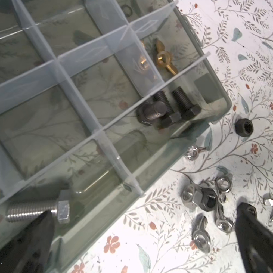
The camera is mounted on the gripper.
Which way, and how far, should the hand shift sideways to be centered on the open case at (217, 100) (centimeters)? Right by 9.2 cm.
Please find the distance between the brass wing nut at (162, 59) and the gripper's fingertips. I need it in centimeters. 18.6 cm.
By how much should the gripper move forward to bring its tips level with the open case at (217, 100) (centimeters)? 15.1 cm.
